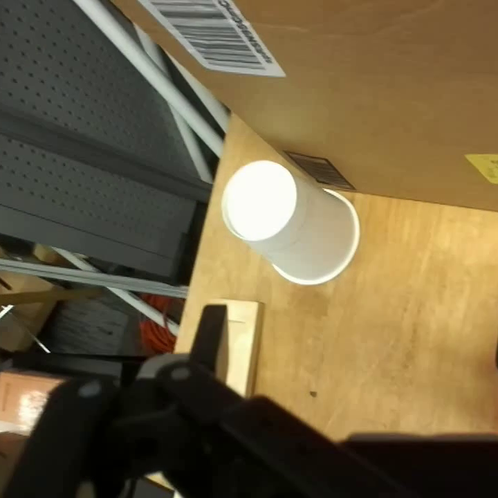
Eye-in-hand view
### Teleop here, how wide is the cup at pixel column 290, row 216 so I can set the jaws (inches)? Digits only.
2.6

